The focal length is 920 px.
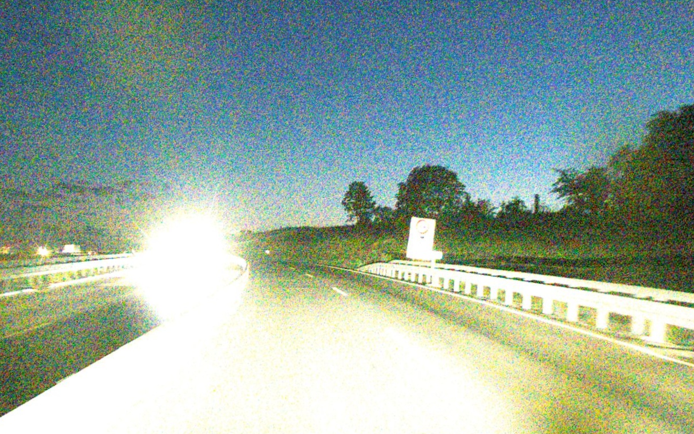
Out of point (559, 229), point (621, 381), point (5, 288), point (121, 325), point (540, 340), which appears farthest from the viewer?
point (559, 229)

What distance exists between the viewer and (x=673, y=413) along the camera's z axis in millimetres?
8731

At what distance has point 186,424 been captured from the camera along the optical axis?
7.96 metres

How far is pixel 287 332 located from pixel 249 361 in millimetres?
4171

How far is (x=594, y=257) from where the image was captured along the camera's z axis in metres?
44.4

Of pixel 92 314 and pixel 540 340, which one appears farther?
pixel 92 314

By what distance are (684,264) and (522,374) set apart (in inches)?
1480

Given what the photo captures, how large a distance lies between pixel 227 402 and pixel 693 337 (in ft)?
32.9

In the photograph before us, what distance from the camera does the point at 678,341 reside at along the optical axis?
53.7 ft

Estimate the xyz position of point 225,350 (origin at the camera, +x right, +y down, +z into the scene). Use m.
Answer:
(-1.80, 1.89, 13.55)

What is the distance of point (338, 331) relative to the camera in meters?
17.0

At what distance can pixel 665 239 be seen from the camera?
188ft

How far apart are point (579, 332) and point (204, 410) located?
1059 cm

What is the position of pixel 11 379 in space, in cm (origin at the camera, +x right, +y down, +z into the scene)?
(-391, 180, 1064)

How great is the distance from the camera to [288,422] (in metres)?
8.04

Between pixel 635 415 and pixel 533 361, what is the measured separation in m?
4.17

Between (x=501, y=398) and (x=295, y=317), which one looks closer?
(x=501, y=398)

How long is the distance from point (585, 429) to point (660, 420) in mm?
855

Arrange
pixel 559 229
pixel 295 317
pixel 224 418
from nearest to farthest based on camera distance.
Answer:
pixel 224 418 < pixel 295 317 < pixel 559 229

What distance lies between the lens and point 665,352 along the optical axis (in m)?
14.5

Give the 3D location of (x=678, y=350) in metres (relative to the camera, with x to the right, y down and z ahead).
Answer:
(5.32, 2.05, 14.81)

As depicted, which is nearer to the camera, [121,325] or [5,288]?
[121,325]

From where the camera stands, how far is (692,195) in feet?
261
